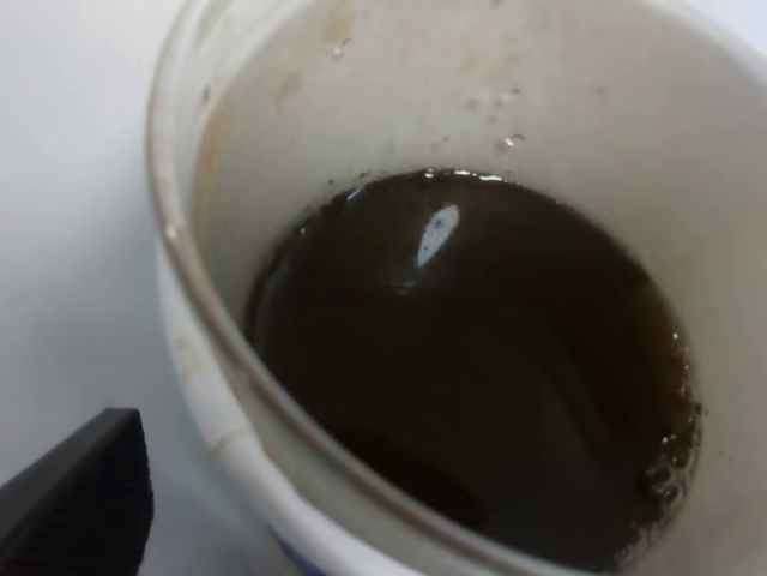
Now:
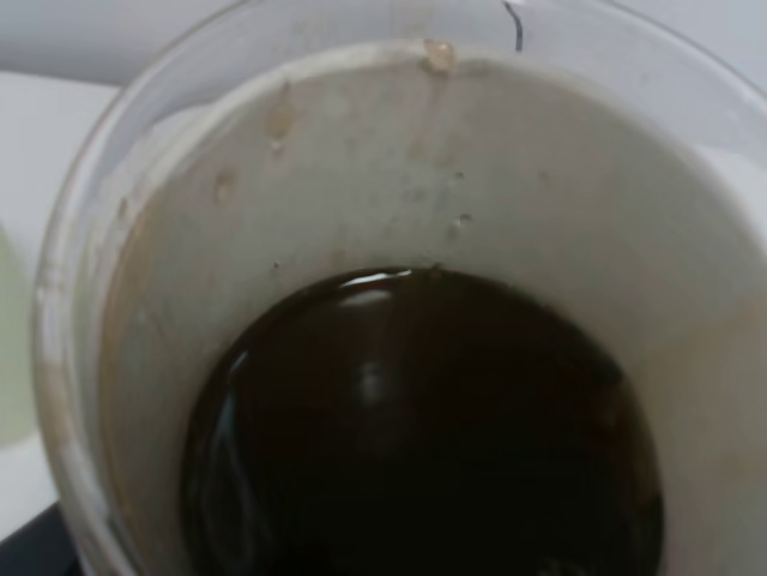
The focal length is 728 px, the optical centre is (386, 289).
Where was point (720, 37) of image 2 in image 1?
out of view
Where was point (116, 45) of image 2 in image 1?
out of view
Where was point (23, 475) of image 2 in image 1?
out of view
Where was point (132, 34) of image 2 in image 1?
out of view
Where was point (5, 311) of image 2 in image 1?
out of view
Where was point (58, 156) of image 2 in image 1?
out of view
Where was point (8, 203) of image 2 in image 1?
out of view
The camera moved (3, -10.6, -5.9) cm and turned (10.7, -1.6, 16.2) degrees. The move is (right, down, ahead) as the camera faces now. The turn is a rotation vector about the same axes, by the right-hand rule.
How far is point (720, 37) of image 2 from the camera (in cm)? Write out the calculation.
Match in image 1: out of view, so can't triangulate
Depth by eye ≈ 39.3 cm
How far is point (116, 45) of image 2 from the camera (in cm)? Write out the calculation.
Match in image 1: out of view, so can't triangulate
Depth by eye ≈ 52.3 cm
